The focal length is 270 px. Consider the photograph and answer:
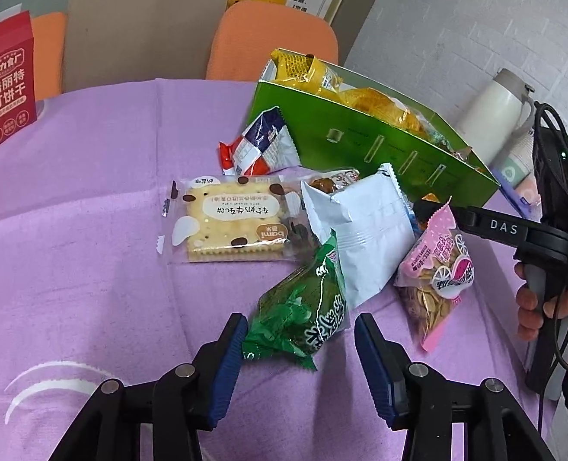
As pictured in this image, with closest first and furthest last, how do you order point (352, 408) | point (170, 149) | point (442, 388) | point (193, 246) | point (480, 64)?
point (442, 388) < point (352, 408) < point (193, 246) < point (170, 149) < point (480, 64)

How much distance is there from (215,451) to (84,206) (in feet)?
0.536

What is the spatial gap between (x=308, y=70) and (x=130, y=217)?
7.37 inches

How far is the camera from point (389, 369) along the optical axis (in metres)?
0.071

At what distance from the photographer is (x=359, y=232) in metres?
0.136

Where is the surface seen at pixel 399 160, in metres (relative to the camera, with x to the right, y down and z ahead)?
(0.105, -0.066, 0.222)

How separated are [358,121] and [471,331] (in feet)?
0.641

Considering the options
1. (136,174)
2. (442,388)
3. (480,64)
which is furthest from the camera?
(480,64)

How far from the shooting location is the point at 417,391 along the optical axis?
0.061 m

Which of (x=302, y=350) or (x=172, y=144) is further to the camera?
(x=172, y=144)

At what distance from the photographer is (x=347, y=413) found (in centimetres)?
10.7

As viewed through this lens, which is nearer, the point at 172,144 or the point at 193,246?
the point at 193,246

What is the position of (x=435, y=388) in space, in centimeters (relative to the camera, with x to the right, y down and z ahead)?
(4.4, 4.5, 5.8)

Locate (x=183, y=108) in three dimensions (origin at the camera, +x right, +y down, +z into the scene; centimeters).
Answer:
(-11.2, -13.5, 25.8)

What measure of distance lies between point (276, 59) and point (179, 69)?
1.633 feet

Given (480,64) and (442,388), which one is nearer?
(442,388)

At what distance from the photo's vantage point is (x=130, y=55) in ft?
1.565

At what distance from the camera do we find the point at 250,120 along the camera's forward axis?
20.5 centimetres

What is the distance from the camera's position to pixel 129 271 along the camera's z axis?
0.415 feet

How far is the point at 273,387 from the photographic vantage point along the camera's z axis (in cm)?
10.9

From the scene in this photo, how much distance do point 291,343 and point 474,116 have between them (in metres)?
0.647

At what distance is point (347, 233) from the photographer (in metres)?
0.135

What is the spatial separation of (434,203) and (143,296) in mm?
229
